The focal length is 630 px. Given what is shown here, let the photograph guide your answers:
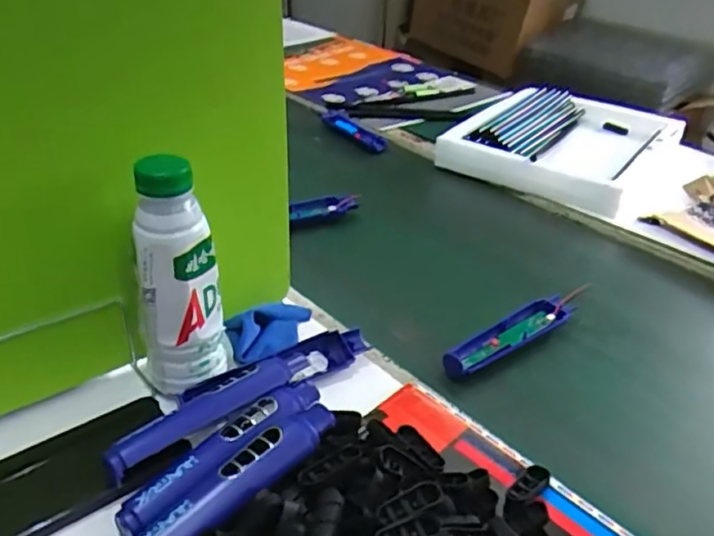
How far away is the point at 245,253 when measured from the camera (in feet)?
2.042

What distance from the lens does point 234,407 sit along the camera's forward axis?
48.4 centimetres

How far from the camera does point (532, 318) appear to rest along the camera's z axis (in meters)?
0.648

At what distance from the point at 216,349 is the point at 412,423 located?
17.4 centimetres

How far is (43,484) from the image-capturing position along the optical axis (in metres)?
0.546

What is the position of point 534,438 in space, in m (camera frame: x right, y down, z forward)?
(0.168, 0.161, 0.594)

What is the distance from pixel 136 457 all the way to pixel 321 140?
2.442ft

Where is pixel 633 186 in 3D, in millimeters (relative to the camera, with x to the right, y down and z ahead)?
(389, -115, 883)

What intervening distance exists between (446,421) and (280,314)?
19.0cm

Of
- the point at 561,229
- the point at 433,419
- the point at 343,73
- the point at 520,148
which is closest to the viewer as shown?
the point at 433,419

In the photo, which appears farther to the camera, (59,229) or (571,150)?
(571,150)

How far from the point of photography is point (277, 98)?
465 mm

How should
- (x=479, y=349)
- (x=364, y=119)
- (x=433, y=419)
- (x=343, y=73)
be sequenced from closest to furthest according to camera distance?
(x=433, y=419)
(x=479, y=349)
(x=364, y=119)
(x=343, y=73)

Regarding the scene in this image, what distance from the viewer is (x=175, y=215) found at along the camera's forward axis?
1.479 feet

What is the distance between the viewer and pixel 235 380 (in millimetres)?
503

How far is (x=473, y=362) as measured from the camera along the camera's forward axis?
59.5 centimetres

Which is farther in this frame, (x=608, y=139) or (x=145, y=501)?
(x=608, y=139)

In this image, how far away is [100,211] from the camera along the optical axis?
47.2cm

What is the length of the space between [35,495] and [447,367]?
376 mm

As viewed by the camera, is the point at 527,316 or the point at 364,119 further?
the point at 364,119

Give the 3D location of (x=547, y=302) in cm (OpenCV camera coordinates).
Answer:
(20.1, 3.6, 66.2)

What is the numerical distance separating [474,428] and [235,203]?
0.281 metres

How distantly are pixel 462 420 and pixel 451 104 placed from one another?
0.916 meters
